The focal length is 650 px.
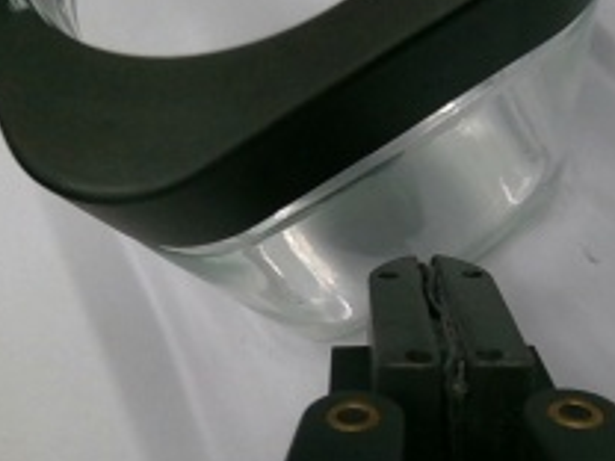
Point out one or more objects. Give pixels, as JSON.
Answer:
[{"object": "jar", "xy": [394, 193]}]

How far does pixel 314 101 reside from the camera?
6.3 cm

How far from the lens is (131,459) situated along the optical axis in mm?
145

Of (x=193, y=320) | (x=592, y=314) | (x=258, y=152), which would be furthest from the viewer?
(x=193, y=320)

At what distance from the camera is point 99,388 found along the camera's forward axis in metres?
0.15

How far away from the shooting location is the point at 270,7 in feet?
0.58

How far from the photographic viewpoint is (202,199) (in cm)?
6.7

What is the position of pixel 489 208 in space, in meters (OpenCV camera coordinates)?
(0.040, -0.005, 0.140)

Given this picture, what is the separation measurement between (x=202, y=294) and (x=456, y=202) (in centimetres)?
6.3

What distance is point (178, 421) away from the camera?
0.14 meters

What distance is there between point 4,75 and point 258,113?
0.099 feet

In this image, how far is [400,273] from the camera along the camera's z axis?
10.1 centimetres

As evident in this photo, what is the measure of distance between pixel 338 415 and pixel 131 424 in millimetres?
92

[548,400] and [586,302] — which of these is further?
[586,302]

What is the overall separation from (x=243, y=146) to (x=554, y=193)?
96 mm

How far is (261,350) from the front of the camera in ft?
0.48

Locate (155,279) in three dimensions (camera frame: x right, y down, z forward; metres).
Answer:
(-0.036, 0.012, 0.159)

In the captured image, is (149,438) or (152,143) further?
(149,438)
